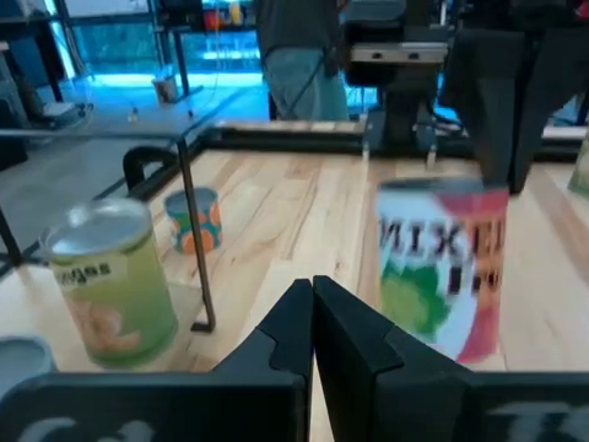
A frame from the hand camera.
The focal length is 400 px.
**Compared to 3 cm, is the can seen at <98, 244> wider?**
Yes

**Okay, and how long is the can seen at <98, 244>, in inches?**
4.4 in

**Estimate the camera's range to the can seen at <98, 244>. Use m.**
0.230 m

